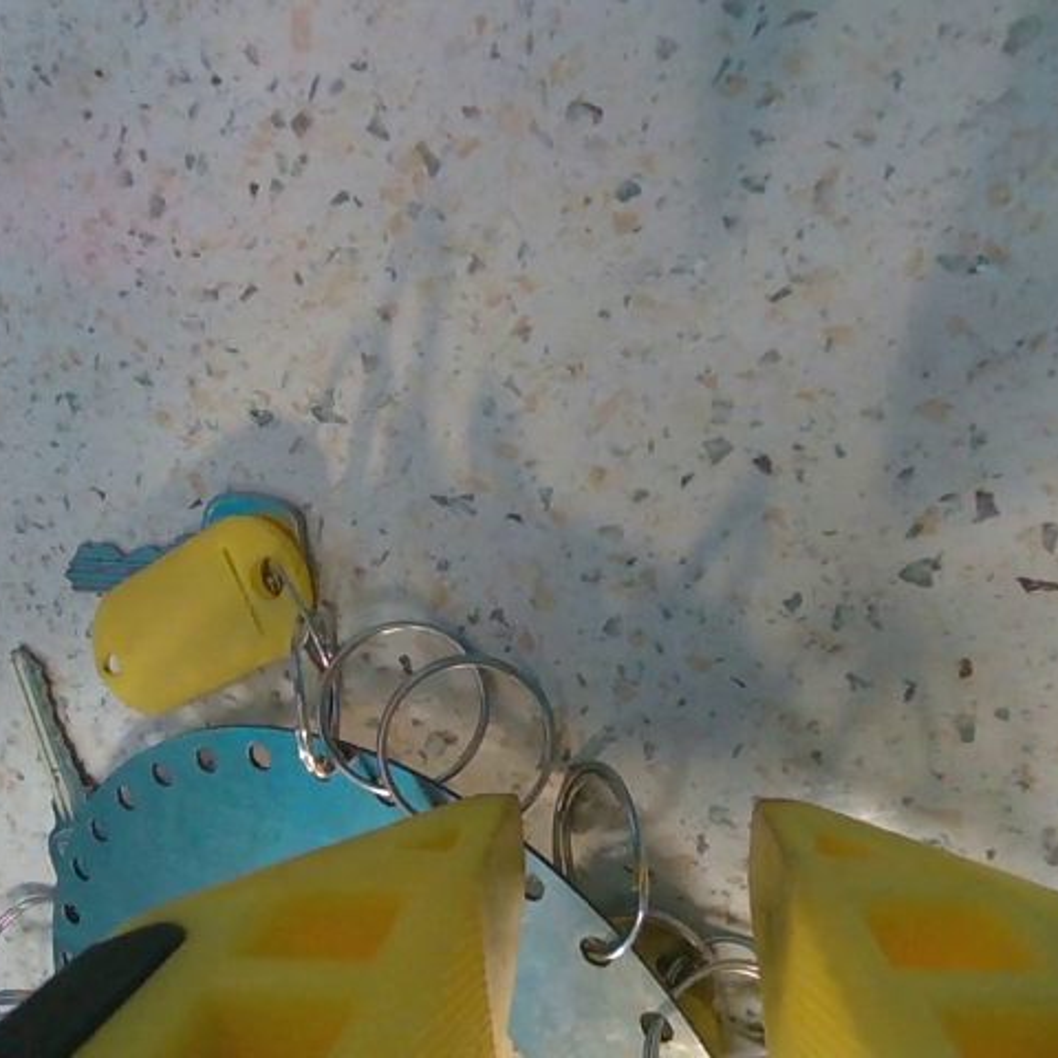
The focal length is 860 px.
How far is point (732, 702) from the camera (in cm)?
10.6
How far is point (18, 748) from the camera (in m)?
0.162
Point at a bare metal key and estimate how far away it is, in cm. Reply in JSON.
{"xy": [40, 717], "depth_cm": 15.6}
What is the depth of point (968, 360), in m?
0.089
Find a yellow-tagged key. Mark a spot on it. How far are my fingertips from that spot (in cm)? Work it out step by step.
Where the fingertips would meet: at (635, 843), depth ≈ 9.3 cm
Yellow-tagged key: at (192, 616), depth ≈ 13.0 cm
Ahead = object depth − fingertip depth = 13.0 − 9.3 = 3.7 cm
Right of the fingertips ≈ -6.7 cm
Down from the fingertips ≈ -2.1 cm
Distance = √(ahead² + right² + down²) = √(3.7² + (-6.7)² + (-2.1)²) = 7.9 cm
